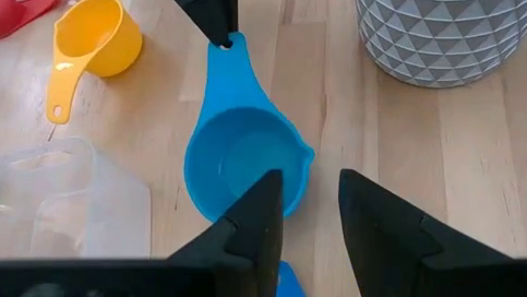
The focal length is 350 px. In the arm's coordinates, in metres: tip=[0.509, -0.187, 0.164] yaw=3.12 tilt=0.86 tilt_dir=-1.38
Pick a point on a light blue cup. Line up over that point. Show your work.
Light blue cup: pixel (246, 143)
Where the gripper would land: (346, 260)
Gap right in the picture ≈ -0.063 m
Gap up in the picture ≈ 0.076 m
Picture right, in the arm's axes = (cos(yaw), sin(yaw)) = (cos(3.12), sin(3.12)) = (-1.000, 0.022)
Picture up, in the arm's axes = (-sin(yaw), cos(yaw)) = (-0.022, -1.000)
Move = gap right × picture right + gap up × picture up = -0.063 × (-1.000, 0.022) + 0.076 × (-0.022, -1.000) = (0.061, -0.077) m
New position = tip + move = (0.509, -0.187) + (0.061, -0.077) = (0.570, -0.264) m
Length of the move = √(0.061² + (-0.077)²) = 0.098 m
Lined up to begin with (within 0.02 m)? 0.098 ≥ 0.02, so no
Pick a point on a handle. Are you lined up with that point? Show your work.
Handle: pixel (68, 68)
Where the gripper would land: (346, 260)
Gap right in the picture ≈ -0.245 m
Gap up in the picture ≈ 0.173 m
Picture right, in the arm's axes = (cos(yaw), sin(yaw)) = (cos(3.12), sin(3.12)) = (-1.000, 0.022)
Picture up, in the arm's axes = (-sin(yaw), cos(yaw)) = (-0.022, -1.000)
Move = gap right × picture right + gap up × picture up = -0.245 × (-1.000, 0.022) + 0.173 × (-0.022, -1.000) = (0.241, -0.178) m
New position = tip + move = (0.509, -0.187) + (0.241, -0.178) = (0.750, -0.365) m
Length of the move = √(0.241² + (-0.178)²) = 0.300 m
Lined up (within 0.02 m)? 0.300 ≥ 0.02, so no
